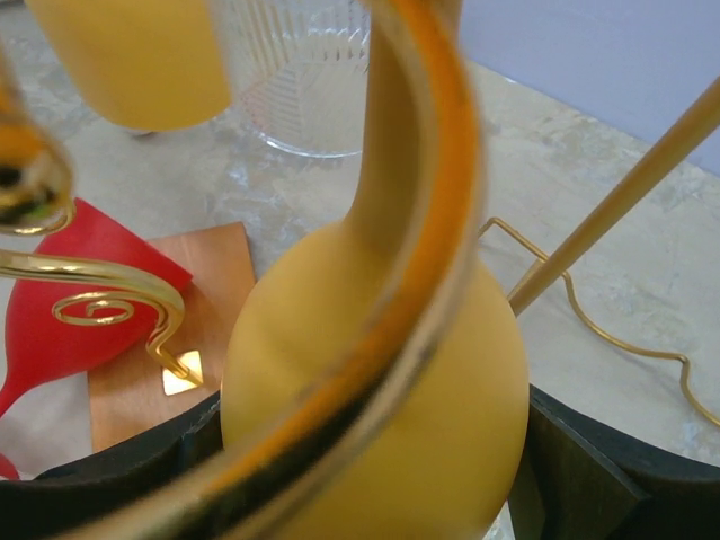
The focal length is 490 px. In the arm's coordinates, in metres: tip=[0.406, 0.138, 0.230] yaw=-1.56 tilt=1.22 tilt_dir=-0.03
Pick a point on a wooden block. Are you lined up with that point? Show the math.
Wooden block: at (131, 407)
Where the gripper would land, going straight down: (381, 362)
Offset right in the picture ≈ -0.147 m
Offset up in the picture ≈ 0.013 m (as if seen from straight overhead; perspective puts the point's pixel below the landing spot)
Picture right, in the arm's axes = (cos(yaw), sin(yaw)) = (cos(-1.56), sin(-1.56)) = (0.011, -1.000)
Picture up, in the arm's axes = (-sin(yaw), cos(yaw)) = (1.000, 0.011)
Move = offset right × picture right + offset up × picture up = -0.147 × (0.011, -1.000) + 0.013 × (1.000, 0.011) = (0.011, 0.147) m
Target = tip + move = (0.406, 0.138) + (0.011, 0.147) = (0.417, 0.285) m
Distance to move = √(0.011² + 0.147²) = 0.147 m
Lined up (within 0.02 m)? 0.147 ≥ 0.02, so no
